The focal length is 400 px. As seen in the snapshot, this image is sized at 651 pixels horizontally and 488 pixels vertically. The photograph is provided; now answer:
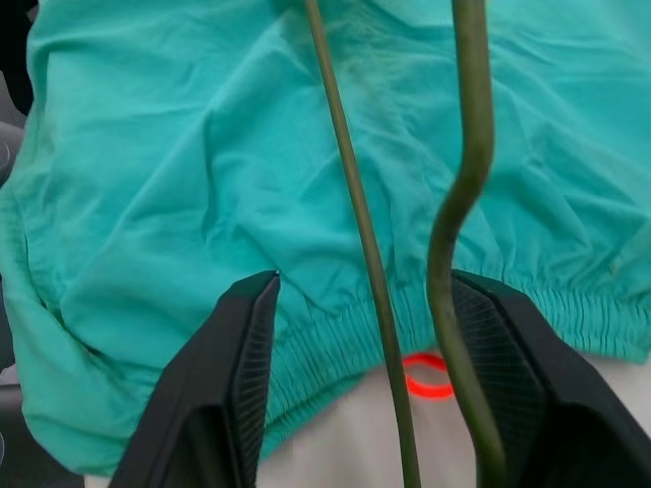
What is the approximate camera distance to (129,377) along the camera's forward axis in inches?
5.83

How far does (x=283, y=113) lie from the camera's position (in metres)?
0.191

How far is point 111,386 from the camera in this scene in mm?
142

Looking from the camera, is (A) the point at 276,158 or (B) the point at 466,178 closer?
(B) the point at 466,178

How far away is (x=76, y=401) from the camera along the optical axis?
0.138 metres

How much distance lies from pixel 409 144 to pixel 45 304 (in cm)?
16.7

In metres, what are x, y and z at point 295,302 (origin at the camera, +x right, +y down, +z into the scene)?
(-0.011, 0.023, 0.158)

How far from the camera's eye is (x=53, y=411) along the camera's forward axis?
0.454ft

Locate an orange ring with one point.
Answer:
(427, 377)

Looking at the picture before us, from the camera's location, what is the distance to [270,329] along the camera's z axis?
91mm

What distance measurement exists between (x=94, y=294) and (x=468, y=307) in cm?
13.7

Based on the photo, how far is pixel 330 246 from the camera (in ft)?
0.525

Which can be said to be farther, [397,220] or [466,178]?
[397,220]

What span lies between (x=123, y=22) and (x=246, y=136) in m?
0.108

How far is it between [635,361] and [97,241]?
23.1 centimetres

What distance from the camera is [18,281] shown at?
161 millimetres

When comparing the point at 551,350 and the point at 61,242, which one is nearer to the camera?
the point at 551,350

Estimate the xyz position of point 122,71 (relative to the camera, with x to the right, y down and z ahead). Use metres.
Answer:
(-0.104, -0.091, 0.207)
